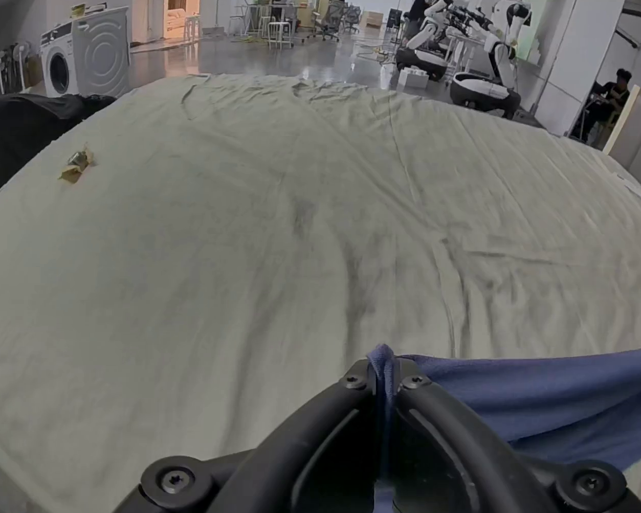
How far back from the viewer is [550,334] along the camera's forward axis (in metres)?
0.258

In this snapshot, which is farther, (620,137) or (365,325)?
(620,137)

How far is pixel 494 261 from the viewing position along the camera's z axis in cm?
33.6

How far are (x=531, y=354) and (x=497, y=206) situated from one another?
280 mm

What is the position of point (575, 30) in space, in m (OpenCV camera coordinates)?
(2.571, -2.444, 1.586)

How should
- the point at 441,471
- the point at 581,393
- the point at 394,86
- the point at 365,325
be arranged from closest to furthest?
the point at 441,471, the point at 581,393, the point at 365,325, the point at 394,86

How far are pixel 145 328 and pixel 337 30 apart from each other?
686.7cm

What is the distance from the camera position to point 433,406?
0.071 m

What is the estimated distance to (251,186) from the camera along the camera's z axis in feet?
1.367

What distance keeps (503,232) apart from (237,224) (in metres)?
0.381

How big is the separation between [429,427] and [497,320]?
0.264m

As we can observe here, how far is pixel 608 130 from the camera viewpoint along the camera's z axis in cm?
240.7

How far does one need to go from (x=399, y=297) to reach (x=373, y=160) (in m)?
0.299

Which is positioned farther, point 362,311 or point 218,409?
point 362,311

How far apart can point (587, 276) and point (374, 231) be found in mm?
351

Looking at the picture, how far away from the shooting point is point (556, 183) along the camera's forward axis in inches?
20.72

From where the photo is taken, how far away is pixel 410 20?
10.636 ft

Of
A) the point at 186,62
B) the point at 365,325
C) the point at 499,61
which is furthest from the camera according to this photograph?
the point at 186,62

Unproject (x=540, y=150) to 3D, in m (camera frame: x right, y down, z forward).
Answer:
(0.659, -0.324, 0.669)

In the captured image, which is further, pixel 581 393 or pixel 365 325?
pixel 365 325

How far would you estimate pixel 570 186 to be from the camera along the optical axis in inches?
20.91

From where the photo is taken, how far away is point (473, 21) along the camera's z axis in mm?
1857

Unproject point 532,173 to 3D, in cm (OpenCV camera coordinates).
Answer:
(49.7, -19.8, 54.5)
